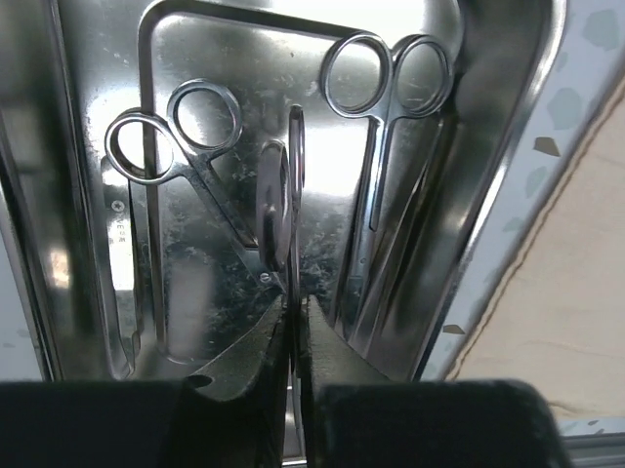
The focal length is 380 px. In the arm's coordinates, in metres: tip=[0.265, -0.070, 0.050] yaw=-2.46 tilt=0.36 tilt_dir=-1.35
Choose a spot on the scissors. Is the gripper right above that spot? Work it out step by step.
Scissors: at (385, 107)
Where the gripper would land: (287, 248)
Offset right in the image ≈ 0.042 m
Offset up in the image ≈ 0.064 m
Image right, in the arm's axes = (cos(yaw), sin(yaw)) = (cos(-2.46), sin(-2.46)) = (-0.777, -0.630)
Image up, in the arm's axes = (-sin(yaw), cos(yaw)) = (0.630, -0.777)
Move = offset right × image right + offset up × image up = 0.042 × (-0.777, -0.630) + 0.064 × (0.630, -0.777) = (0.008, -0.076) m
Goal = tip + move = (0.265, -0.070) + (0.008, -0.076) = (0.273, -0.146) m
Distance to move = √(0.008² + (-0.076)²) = 0.076 m
Lined up (within 0.02 m)? 0.076 ≥ 0.02, so no
